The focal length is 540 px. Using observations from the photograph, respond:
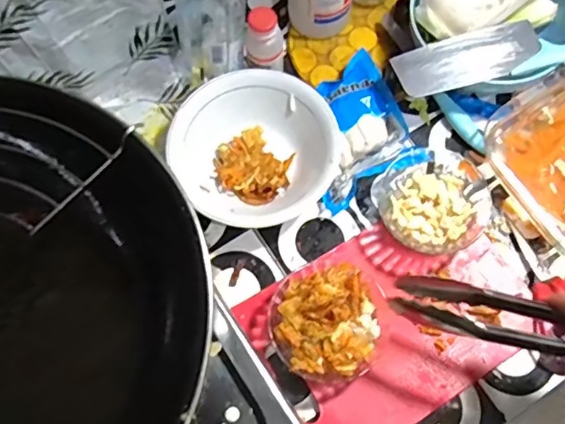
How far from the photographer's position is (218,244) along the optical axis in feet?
1.849

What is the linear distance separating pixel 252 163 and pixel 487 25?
0.282 m

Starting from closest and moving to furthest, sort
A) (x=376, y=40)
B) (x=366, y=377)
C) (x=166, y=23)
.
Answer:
(x=366, y=377) < (x=166, y=23) < (x=376, y=40)

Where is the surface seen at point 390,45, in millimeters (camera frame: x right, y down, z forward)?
(126, -194, 617)

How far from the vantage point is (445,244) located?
1.671ft

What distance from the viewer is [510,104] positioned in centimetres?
58.8

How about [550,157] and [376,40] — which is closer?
[550,157]

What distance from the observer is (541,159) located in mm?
552

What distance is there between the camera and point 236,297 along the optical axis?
0.541 metres

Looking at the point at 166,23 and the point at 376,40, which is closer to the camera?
the point at 166,23

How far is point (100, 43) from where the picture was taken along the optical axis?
0.540 metres

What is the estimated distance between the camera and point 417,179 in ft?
1.771

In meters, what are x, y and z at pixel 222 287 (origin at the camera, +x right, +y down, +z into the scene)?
(-0.060, 0.076, 0.544)

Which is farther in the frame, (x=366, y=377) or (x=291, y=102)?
(x=291, y=102)

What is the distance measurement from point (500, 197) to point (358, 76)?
0.203 m

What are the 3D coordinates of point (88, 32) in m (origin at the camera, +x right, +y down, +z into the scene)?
(-0.182, -0.170, 0.518)

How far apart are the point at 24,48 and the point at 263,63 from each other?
220mm

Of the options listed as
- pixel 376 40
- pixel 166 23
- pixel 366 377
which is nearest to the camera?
pixel 366 377

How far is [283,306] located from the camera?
48.8cm

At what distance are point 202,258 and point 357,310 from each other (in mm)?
210

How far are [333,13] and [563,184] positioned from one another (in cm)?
30.6

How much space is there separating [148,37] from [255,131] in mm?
145

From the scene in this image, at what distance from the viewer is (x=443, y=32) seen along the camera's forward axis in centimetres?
55.0
